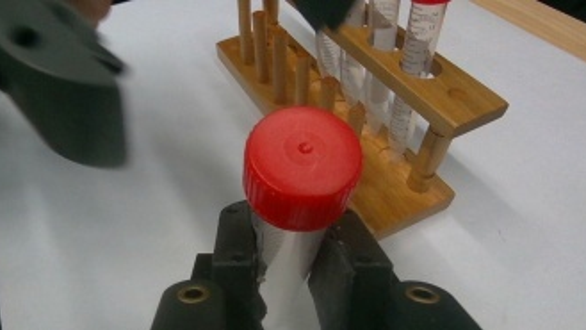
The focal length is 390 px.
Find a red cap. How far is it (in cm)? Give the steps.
Location: (303, 156)
Opposite edges: (302, 107), (302, 231)
Size in pixels = 231 - 107 = 124 px
Real size ≈ 1.8 cm
Distance from the camera = focal length * real size / size in pixels = 390 * 1.8 / 124 = 5.7 cm
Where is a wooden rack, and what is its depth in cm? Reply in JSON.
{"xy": [403, 193], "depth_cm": 24.9}
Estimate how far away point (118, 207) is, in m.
0.274
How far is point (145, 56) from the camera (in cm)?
38.6
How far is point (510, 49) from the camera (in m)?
0.358
